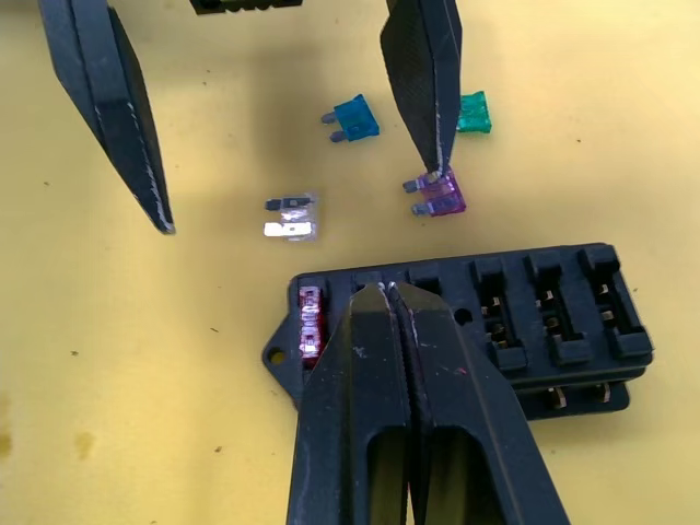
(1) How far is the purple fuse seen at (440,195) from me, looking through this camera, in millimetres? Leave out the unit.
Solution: 154
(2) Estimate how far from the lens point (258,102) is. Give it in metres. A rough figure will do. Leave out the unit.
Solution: 0.17
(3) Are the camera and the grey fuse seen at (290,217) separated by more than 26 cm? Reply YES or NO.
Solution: NO
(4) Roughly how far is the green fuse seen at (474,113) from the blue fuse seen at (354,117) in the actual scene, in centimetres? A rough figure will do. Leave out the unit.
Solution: 5
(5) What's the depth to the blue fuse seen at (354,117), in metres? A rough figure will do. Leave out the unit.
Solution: 0.17
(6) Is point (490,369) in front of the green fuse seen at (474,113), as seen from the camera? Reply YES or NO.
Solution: YES
